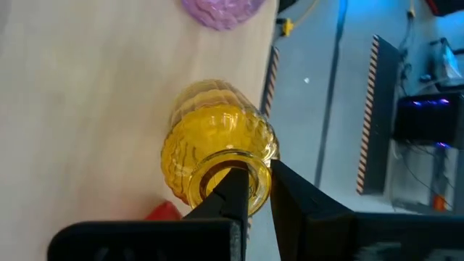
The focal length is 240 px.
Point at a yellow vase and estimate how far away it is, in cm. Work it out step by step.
Position in the image: (221, 138)
Opposite edges: (168, 135), (270, 159)
Apparent size = √((270 - 168)² + (159 - 135)²) = 105 px
Real size ≈ 4.8 cm
Depth = focal length · real size / apparent size = 240 · 4.8 / 105 = 11.0 cm
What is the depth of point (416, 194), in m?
2.648
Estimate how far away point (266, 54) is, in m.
0.243
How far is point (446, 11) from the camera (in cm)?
284.3
